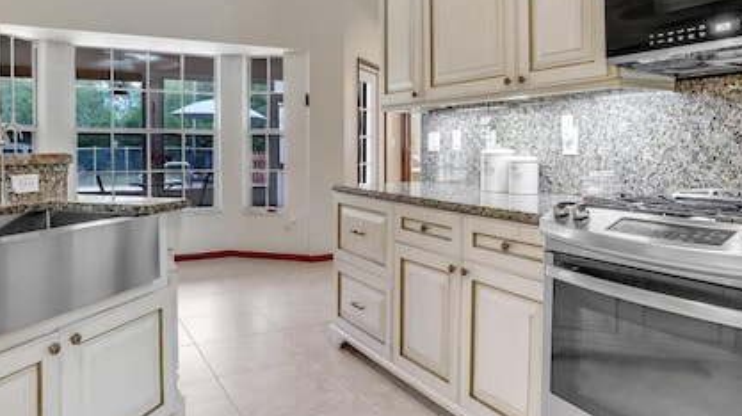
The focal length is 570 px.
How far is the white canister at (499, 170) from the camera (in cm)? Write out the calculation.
Endpoints: (497, 147), (497, 193)
True span: about 21.0 cm
Apparent span = 193 - 147 = 46 px
Distance = focal length * true span / apparent span = 570 * 21.0 / 46 = 260.2 cm
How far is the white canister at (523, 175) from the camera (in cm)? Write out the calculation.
Endpoints: (523, 155), (523, 195)
True span: about 17.7 cm
Apparent span = 195 - 155 = 40 px
Distance = focal length * true span / apparent span = 570 * 17.7 / 40 = 252.2 cm
